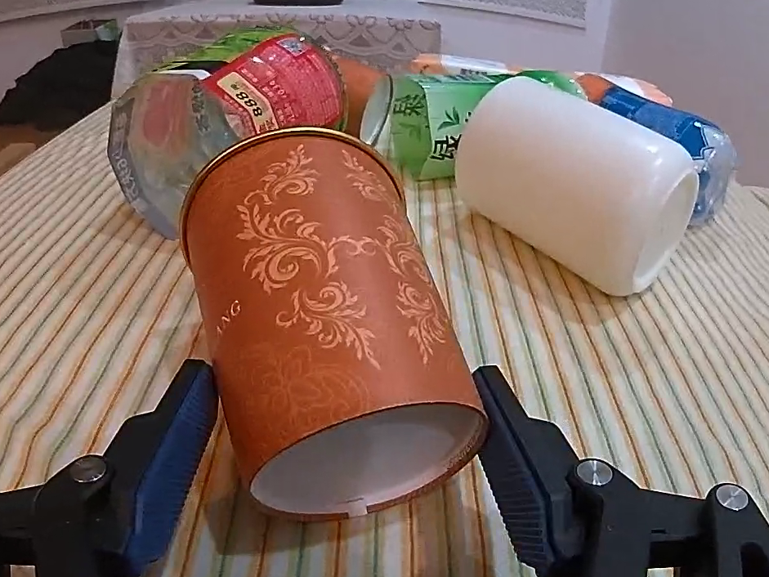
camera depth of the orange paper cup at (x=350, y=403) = 8.4 cm.
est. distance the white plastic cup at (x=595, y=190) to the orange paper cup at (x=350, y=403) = 14.0 cm.
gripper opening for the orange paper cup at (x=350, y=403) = 5.1 cm.
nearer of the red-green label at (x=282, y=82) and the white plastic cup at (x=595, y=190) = The white plastic cup.
